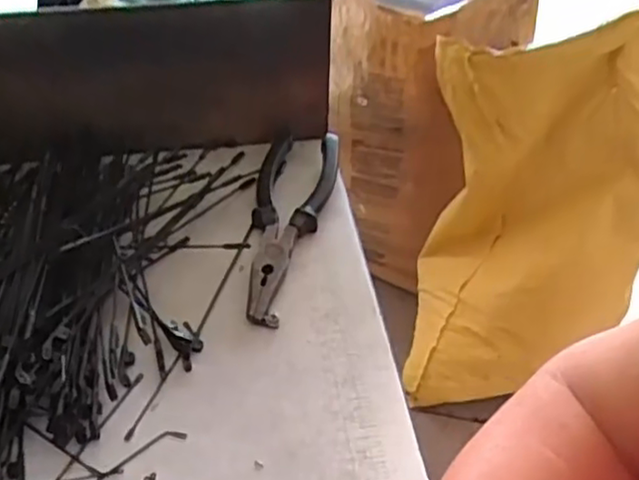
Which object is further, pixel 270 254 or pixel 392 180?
pixel 392 180

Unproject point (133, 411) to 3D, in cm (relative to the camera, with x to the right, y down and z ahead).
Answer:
(-10.4, 9.5, 37.2)

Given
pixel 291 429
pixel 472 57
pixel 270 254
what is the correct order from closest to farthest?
pixel 291 429, pixel 270 254, pixel 472 57

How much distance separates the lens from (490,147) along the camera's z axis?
102.5 cm

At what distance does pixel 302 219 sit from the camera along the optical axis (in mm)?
469

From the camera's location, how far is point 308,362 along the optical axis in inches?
15.72

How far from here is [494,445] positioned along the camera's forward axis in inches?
11.71

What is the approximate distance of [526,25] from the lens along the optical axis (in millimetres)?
1172

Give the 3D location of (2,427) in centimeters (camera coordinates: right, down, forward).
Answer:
(-16.1, 9.5, 33.4)

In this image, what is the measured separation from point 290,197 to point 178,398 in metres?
0.18

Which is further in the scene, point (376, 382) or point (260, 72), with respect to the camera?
point (260, 72)

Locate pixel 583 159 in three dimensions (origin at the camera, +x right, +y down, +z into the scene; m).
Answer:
(0.371, -0.111, 1.007)

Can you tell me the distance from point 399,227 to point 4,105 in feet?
2.99

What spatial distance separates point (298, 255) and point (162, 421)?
151mm

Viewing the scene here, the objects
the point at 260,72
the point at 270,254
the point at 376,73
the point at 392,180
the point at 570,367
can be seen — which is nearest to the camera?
the point at 570,367

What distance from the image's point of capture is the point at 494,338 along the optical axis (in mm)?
1147

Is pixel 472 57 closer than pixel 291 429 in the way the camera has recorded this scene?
No

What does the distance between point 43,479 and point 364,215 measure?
1.01 metres

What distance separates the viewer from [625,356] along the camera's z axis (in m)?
0.30

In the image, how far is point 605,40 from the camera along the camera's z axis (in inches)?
35.61

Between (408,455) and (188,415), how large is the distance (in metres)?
0.12

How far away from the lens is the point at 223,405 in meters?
0.38

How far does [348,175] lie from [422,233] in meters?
0.20
